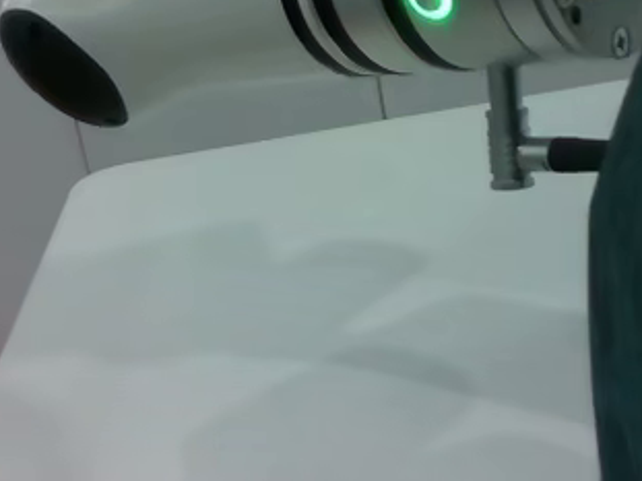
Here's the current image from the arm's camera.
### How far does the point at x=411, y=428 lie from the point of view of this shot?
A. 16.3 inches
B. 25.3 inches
A

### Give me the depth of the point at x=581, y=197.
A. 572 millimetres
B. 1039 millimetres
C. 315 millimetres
A

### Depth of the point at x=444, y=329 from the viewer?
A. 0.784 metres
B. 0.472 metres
B

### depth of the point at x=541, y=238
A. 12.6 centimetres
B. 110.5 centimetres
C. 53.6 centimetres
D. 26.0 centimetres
C

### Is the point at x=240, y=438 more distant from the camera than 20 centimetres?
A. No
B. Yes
B

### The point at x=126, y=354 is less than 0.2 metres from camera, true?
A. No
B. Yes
A

